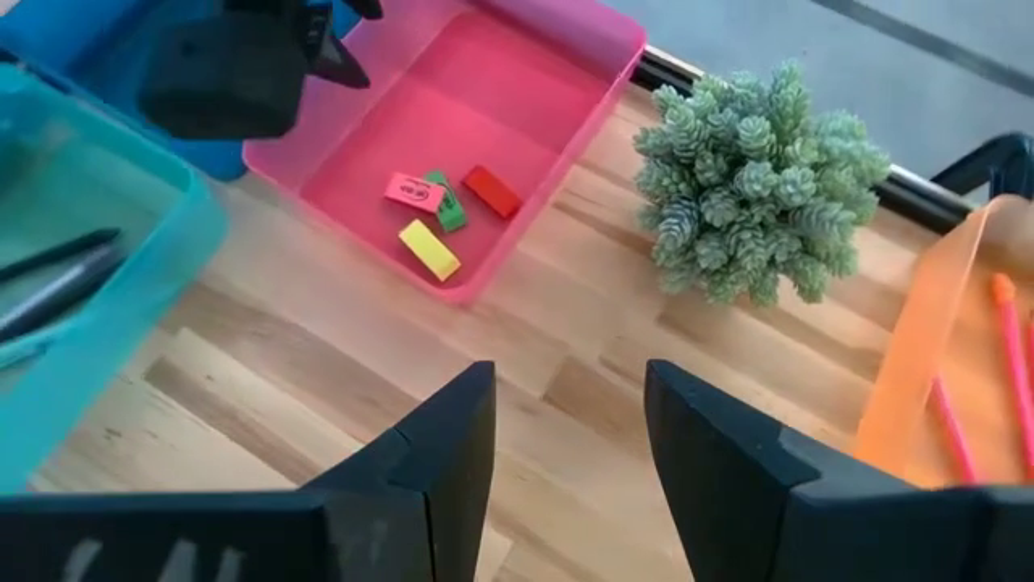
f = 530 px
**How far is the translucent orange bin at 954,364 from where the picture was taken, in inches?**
15.2 in

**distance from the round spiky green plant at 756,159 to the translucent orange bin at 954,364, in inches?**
9.8 in

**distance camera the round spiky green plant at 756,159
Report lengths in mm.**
289 mm

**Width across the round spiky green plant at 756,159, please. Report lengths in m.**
0.146 m

